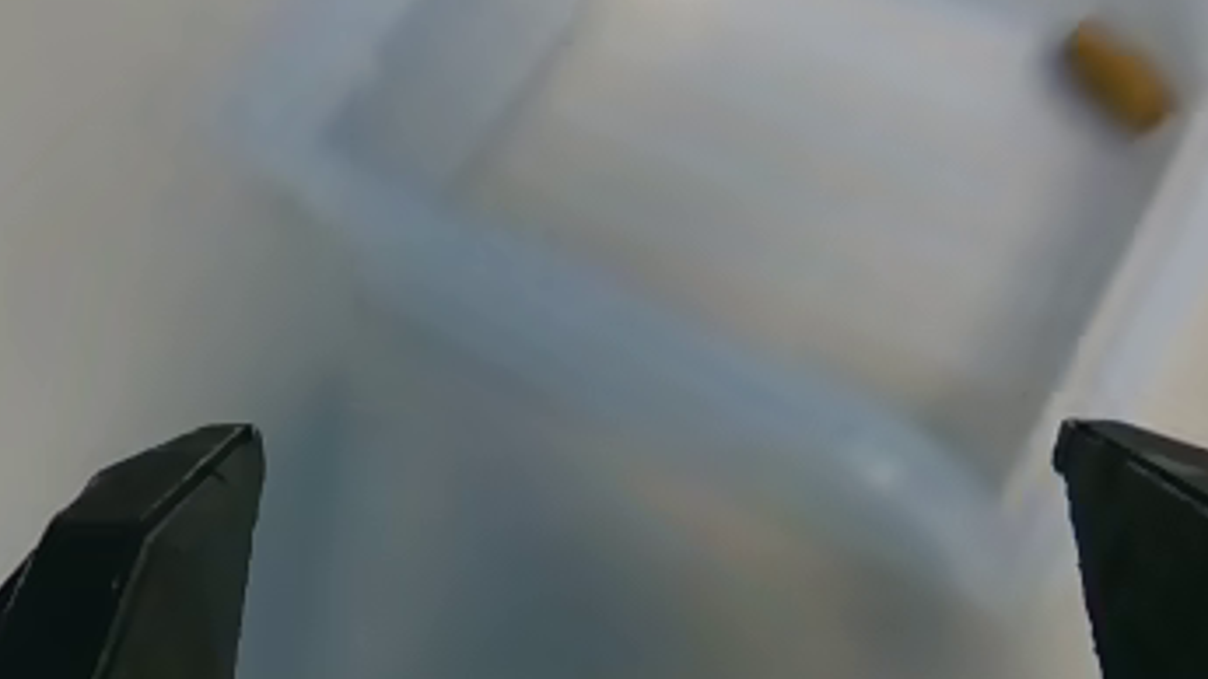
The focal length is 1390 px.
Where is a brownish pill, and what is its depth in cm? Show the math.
Position in the image: (1108, 68)
Endpoints: (1066, 36), (1167, 117)
Size in pixels = √((1167 - 1066)² + (117 - 36)²) = 129 px
True size ≈ 1.9 cm
Depth = focal length · true size / size in pixels = 1390 · 1.9 / 129 = 20.5 cm
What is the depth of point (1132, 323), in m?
0.19
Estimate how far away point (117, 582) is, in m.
0.10
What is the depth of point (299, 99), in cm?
23.4
